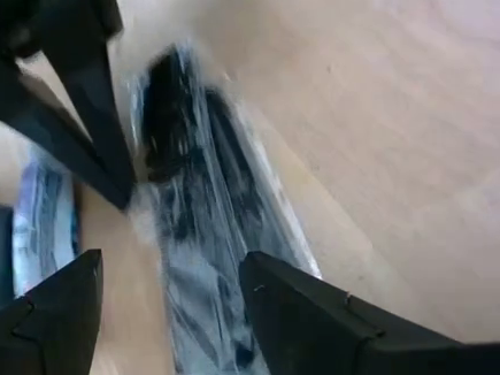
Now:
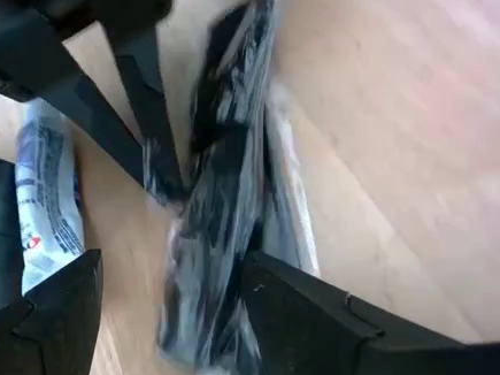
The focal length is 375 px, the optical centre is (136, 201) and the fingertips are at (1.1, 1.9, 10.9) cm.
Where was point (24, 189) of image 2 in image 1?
[20, 233]
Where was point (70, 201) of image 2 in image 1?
[66, 245]
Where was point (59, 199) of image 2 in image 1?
[54, 243]
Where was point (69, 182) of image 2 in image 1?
[66, 224]
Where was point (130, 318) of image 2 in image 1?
[133, 355]
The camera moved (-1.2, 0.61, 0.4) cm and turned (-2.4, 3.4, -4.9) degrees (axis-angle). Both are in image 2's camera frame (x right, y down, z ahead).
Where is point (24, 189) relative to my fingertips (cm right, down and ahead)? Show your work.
Match in image 1: (20, 233)
Lens distortion: small
With the camera's turn undone = (20, 233) rotated by (2.4, -3.4, 4.9) degrees = (-6, 207)
Disparity in x = -6 - 24 = -30 px
Pixels from centre = -6 - 136 = -142 px
Depth = (focal length · move right - pixels from centre · move ahead) / disparity = (375 · (-1.2) - (-142) · 0.4) / (-30) = (-450 - (-56.8)) / (-30) = -393.2 / (-30) = 13.1 cm
Right of the camera = (x - centre x) · depth / focal length = (24 - 136) · 13.1 / 375 = -3.9 cm
Down from the camera = (y - centre y) · depth / focal length = (189 - 201) · 13.1 / 375 = -0.4 cm
From the fingertips = (right, down, depth) - fingertips = (-3.9, -0.4, 13.1) - (1.1, 1.9, 10.9) = (-5.0, -2.3, 2.2) cm
Between the fingers? no
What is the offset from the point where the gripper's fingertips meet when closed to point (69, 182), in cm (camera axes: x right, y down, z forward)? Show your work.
Match in image 1: (66, 224)
Lens distortion: small
With the camera's turn undone = (66, 224) rotated by (2.4, -3.4, 4.9) degrees = (42, 201)
Disparity in x = 42 - 69 = -27 px
Pixels from centre = 42 - 136 = -94 px
Depth = (focal length · move right - pixels from centre · move ahead) / disparity = (375 · (-1.2) - (-94) · 0.4) / (-27) = (-450 - (-37.6)) / (-27) = -412.4 / (-27) = 15.3 cm
Right of the camera = (x - centre x) · depth / focal length = (69 - 136) · 15.3 / 375 = -2.7 cm
Down from the camera = (y - centre y) · depth / focal length = (182 - 201) · 15.3 / 375 = -0.8 cm
From the fingertips = (right, down, depth) - fingertips = (-2.7, -0.8, 15.3) - (1.1, 1.9, 10.9) = (-3.8, -2.7, 4.4) cm
Between the fingers? no
